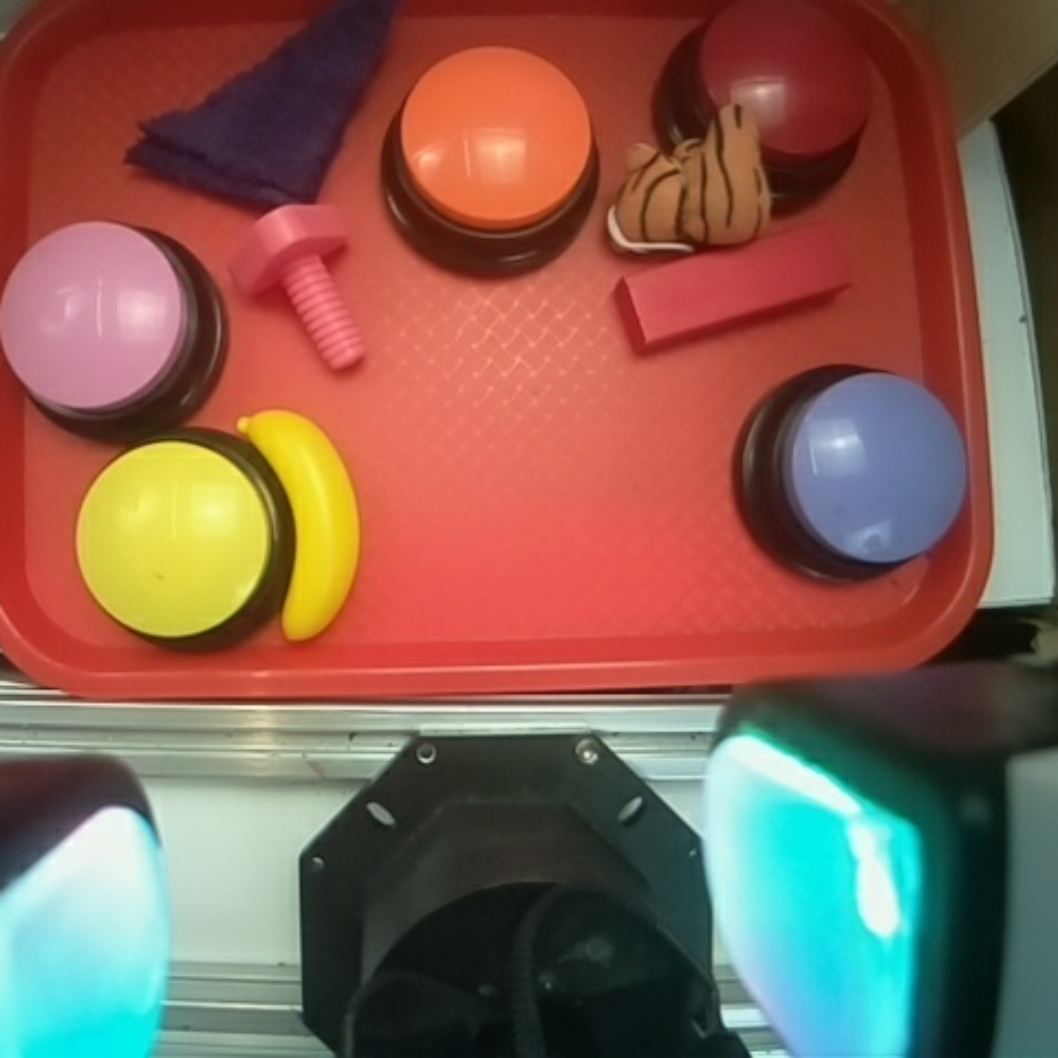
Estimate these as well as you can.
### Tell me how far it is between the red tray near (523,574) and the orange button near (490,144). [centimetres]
16.1 cm

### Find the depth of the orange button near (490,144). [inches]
10.2 in

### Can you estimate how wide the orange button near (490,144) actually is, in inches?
2.8 in

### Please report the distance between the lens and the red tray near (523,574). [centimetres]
28.9 cm

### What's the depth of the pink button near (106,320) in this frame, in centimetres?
26.0 cm

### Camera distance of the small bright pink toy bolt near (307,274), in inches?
10.7 in

